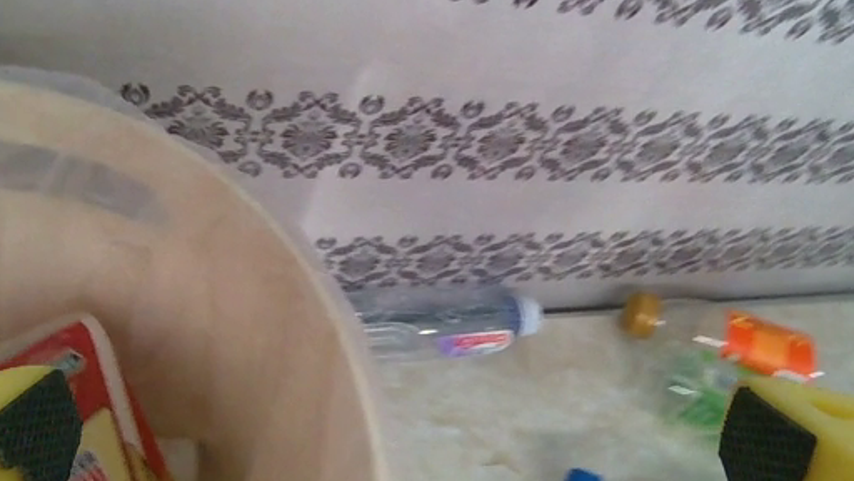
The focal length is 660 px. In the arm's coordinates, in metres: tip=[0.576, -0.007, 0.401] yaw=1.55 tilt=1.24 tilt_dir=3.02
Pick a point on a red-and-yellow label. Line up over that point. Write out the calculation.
Red-and-yellow label: at (95, 461)
Where the gripper would land: below the image
Error right in the image ~ -0.064 m
Error up in the image ~ 0.052 m
Image right, in the arm's axes = (cos(yaw), sin(yaw)) = (cos(1.55), sin(1.55)) = (0.021, 1.000)
Image up, in the arm's axes = (-sin(yaw), cos(yaw)) = (-1.000, 0.021)
Move = error right * image right + error up * image up = -0.064 * (0.021, 1.000) + 0.052 * (-1.000, 0.021) = (-0.053, -0.063) m
New position = tip + move = (0.576, -0.007) + (-0.053, -0.063) = (0.523, -0.070) m
Distance to move = sqrt((-0.053)**2 + (-0.063)**2) = 0.082 m
Lined up already (within 0.02 m)? 0.082 >= 0.02, so no
